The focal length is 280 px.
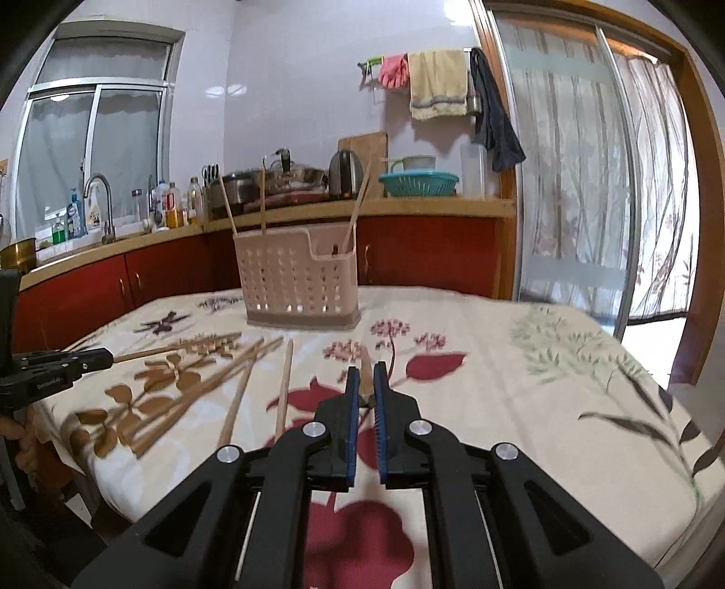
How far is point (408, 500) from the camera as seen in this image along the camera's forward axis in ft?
0.466

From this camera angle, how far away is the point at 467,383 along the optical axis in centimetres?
25.5

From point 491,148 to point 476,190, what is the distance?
0.251 m

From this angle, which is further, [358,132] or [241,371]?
[358,132]

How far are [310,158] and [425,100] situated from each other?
0.669 metres

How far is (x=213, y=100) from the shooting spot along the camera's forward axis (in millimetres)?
1324

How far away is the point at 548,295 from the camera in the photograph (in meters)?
1.237

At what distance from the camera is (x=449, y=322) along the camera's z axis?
1.312ft

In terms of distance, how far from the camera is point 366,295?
547mm

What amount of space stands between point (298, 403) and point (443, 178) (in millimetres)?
891

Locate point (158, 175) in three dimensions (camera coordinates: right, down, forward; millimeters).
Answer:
(-1301, -822, 1242)

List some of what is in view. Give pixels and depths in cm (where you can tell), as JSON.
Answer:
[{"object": "basket", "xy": [295, 286], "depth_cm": 38.1}, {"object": "glass sliding door", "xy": [589, 204]}]

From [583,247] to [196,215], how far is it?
6.436 ft

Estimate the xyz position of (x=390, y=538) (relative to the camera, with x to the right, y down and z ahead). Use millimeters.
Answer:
(14, 133, 116)

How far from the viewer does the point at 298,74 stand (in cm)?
115.3

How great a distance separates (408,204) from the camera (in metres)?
0.627

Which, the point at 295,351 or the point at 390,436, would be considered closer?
the point at 390,436

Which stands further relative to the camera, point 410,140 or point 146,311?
point 410,140
